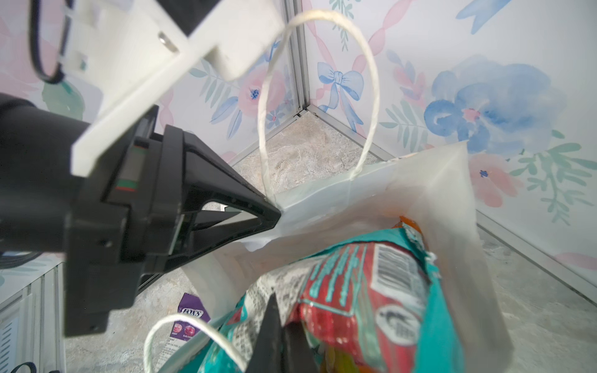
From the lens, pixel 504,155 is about 309 mm away.
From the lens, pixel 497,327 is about 97 mm away.
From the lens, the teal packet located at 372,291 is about 71 mm away.
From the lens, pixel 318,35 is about 469 mm away.
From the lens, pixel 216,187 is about 108 mm away.
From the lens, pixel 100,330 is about 87 mm away.
